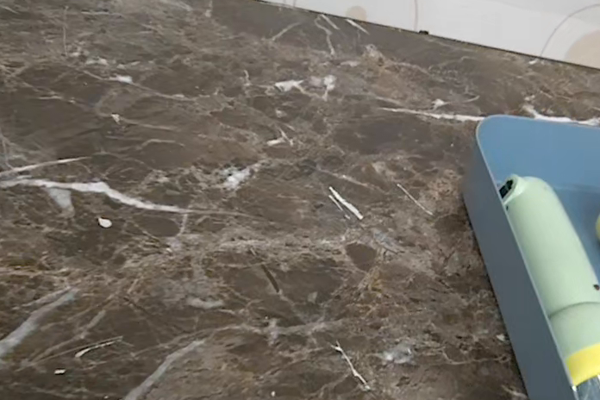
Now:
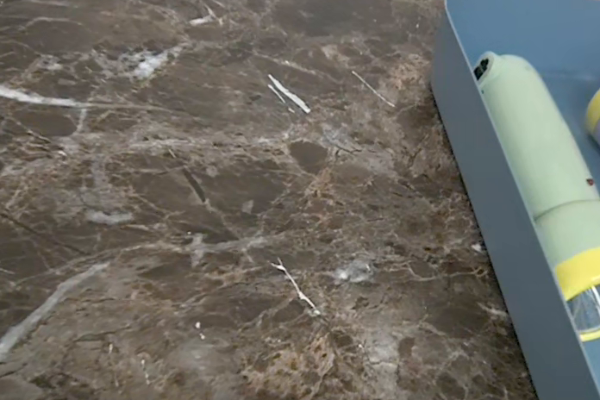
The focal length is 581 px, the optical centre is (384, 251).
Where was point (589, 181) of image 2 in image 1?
[595, 286]
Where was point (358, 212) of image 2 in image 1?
[401, 304]
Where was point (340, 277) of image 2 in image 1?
[387, 358]
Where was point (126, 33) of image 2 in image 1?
[217, 152]
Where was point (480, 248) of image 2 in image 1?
[504, 338]
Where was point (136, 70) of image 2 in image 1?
[225, 182]
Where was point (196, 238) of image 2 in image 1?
[271, 322]
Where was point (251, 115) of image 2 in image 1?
[315, 221]
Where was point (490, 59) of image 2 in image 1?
[514, 180]
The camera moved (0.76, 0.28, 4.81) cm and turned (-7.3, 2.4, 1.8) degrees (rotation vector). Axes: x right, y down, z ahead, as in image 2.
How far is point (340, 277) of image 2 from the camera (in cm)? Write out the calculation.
Match in image 1: (387, 358)
Lens distortion: small, but non-square pixels can throw off triangulation
Estimated depth ≈ 21.6 cm
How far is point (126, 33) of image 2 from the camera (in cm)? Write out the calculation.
Match in image 1: (217, 152)
Lens distortion: small, but non-square pixels can throw off triangulation
Estimated depth ≈ 25.5 cm
